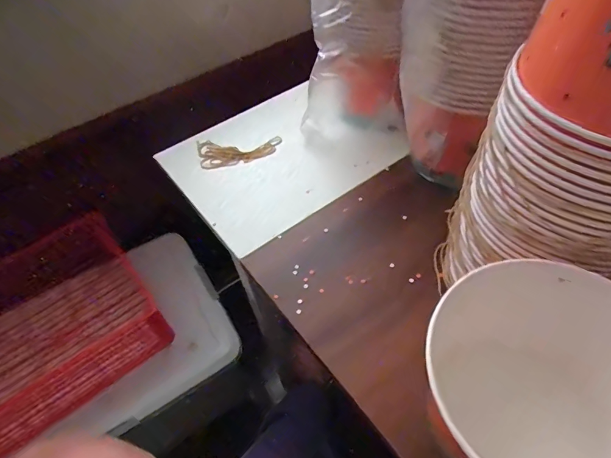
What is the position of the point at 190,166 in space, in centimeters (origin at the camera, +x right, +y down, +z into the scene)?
(-18.6, -10.2, 63.3)

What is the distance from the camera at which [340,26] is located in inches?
20.66

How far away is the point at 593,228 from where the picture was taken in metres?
0.279

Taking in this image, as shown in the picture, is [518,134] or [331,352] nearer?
[518,134]

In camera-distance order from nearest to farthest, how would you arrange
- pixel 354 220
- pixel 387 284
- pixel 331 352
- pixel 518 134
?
pixel 518 134, pixel 331 352, pixel 387 284, pixel 354 220

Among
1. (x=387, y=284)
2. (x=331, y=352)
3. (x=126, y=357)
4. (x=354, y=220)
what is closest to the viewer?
(x=331, y=352)

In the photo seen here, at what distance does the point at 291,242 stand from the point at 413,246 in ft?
0.510

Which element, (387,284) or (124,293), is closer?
(387,284)

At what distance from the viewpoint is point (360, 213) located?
1.769 ft

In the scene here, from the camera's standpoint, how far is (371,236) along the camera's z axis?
1.679ft

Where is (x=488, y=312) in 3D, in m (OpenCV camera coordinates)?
(0.178, 0.081, 0.381)

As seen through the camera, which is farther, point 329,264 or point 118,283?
point 118,283

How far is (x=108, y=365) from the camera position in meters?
0.805

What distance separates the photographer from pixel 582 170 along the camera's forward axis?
26.3cm

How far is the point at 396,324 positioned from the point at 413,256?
92mm

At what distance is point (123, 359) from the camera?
0.825 meters

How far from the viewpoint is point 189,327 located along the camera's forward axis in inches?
35.94

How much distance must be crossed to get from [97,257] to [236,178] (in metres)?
0.277

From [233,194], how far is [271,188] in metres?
0.060

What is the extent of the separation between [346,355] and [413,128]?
0.304 metres

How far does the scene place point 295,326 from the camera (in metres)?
0.436

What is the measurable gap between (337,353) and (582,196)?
0.267 meters

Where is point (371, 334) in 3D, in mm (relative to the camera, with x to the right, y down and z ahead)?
(73, 116, 432)
